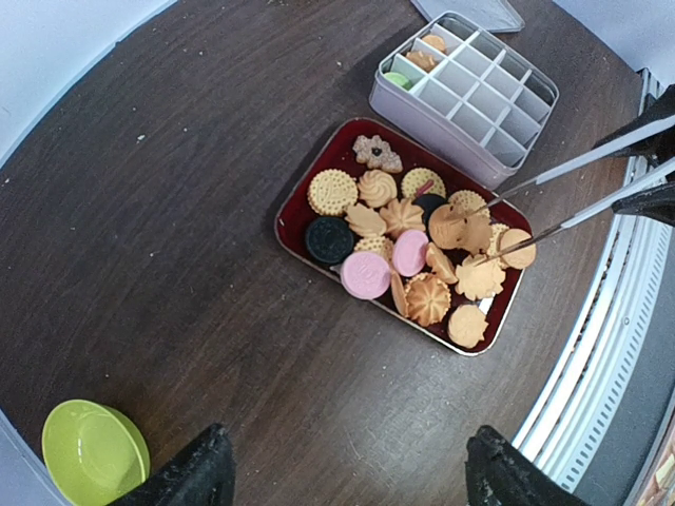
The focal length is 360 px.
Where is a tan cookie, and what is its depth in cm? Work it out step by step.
Pixel: (333, 190)
Edges: (308, 192), (358, 192)
Apparent size = 358 − 308 = 50 px
True size ≈ 4.8 cm
Distance from the camera = focal length × true size / apparent size = 360 × 4.8 / 50 = 34.6 cm
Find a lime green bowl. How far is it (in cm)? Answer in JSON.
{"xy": [95, 452], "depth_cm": 25.3}
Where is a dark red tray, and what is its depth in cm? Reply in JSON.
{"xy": [296, 215], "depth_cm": 33.4}
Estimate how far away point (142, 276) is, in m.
0.311
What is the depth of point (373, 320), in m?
0.329
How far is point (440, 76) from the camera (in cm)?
36.1
